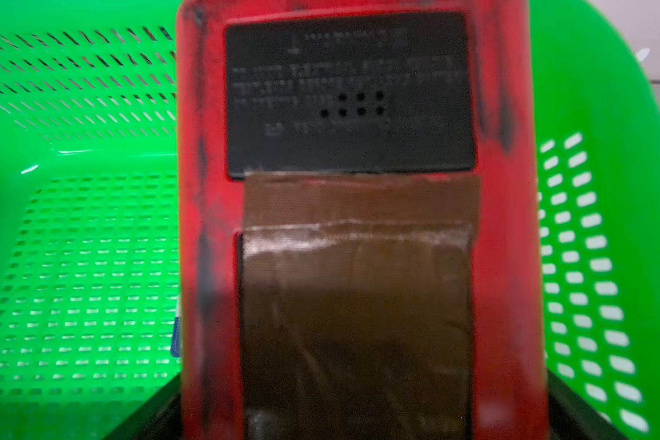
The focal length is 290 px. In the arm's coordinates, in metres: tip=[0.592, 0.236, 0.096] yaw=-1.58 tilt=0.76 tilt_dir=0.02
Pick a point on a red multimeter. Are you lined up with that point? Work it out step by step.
Red multimeter: at (420, 33)
Where the gripper would land if lowered straight down: (367, 337)
Gap right in the image ≈ 0.012 m
Gap up in the image ≈ 0.069 m
Image right, in the arm's axes = (cos(yaw), sin(yaw)) = (cos(-1.58), sin(-1.58)) = (-0.009, -1.000)
Image up, in the arm's axes = (-sin(yaw), cos(yaw)) = (1.000, -0.009)
Move = gap right × image right + gap up × image up = 0.012 × (-0.009, -1.000) + 0.069 × (1.000, -0.009) = (0.069, -0.013) m
Goal = tip + move = (0.592, 0.236) + (0.069, -0.013) = (0.661, 0.223) m
Distance to move = √(0.069² + (-0.013)²) = 0.070 m
Lined up (within 0.02 m)? 0.070 ≥ 0.02, so no
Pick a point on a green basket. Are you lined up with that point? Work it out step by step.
Green basket: at (62, 261)
Where the gripper would land if lowered straight down: (367, 337)
Gap right in the image ≈ -0.190 m
Gap up in the image ≈ 0.038 m
Image right, in the arm's axes = (cos(yaw), sin(yaw)) = (cos(-1.58), sin(-1.58)) = (-0.009, -1.000)
Image up, in the arm's axes = (-sin(yaw), cos(yaw)) = (1.000, -0.009)
Move = gap right × image right + gap up × image up = -0.190 × (-0.009, -1.000) + 0.038 × (1.000, -0.009) = (0.040, 0.190) m
Goal = tip + move = (0.592, 0.236) + (0.040, 0.190) = (0.632, 0.426) m
Distance to move = √(0.040² + 0.190²) = 0.194 m
Lined up (within 0.02 m)? 0.194 ≥ 0.02, so no
